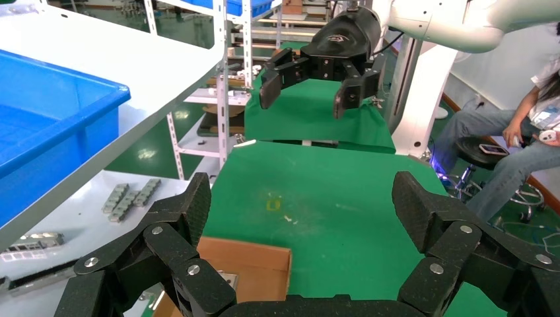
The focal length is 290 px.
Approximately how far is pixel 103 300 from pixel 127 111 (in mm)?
390

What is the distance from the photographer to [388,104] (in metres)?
1.92

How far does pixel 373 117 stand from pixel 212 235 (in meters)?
1.02

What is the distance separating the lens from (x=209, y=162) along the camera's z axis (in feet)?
6.84

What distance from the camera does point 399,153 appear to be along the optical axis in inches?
78.20

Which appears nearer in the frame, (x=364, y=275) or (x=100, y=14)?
(x=364, y=275)

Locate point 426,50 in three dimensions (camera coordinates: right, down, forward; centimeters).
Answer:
(82.2, -63.0, 161.1)

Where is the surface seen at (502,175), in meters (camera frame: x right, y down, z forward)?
(1.212, 0.073, 1.557)

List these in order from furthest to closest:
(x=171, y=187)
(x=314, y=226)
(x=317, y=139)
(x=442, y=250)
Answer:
(x=317, y=139) → (x=171, y=187) → (x=314, y=226) → (x=442, y=250)

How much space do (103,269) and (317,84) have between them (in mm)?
1487

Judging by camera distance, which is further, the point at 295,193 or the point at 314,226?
the point at 295,193

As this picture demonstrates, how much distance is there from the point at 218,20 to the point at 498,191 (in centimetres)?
171.0

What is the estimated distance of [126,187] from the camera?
0.86 metres

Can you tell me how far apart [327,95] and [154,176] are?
1.35 m

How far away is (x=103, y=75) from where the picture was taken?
503mm

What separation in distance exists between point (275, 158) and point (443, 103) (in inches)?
137.10

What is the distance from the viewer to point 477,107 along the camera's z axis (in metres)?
2.83

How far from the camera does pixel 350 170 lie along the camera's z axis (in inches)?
31.85

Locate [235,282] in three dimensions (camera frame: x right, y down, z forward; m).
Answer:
(-0.079, 0.211, 0.500)

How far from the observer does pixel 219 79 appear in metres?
0.72

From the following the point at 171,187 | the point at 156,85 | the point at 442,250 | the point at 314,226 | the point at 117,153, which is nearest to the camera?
the point at 442,250

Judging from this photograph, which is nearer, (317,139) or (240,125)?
(317,139)

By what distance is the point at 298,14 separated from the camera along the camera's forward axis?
12.172 feet
